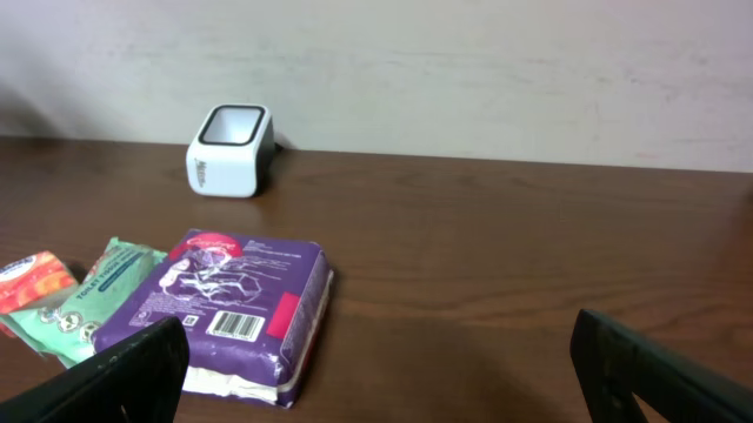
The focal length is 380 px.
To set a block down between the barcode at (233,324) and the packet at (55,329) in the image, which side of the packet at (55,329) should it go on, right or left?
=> right
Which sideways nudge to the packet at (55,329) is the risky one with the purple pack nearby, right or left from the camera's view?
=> right
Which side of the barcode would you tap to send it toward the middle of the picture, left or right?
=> left
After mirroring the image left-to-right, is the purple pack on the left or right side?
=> right
